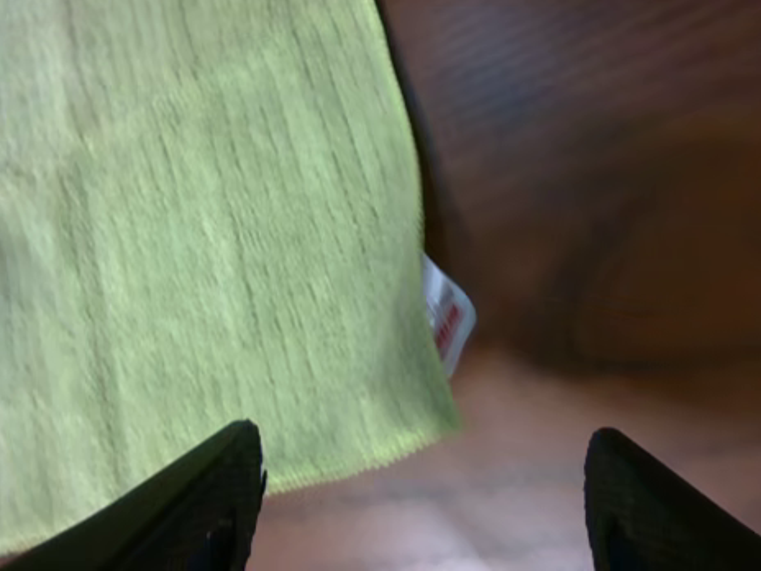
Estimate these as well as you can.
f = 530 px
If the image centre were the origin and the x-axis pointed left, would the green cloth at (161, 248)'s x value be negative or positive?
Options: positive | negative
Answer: positive
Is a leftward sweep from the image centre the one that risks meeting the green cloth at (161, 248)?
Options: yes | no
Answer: yes
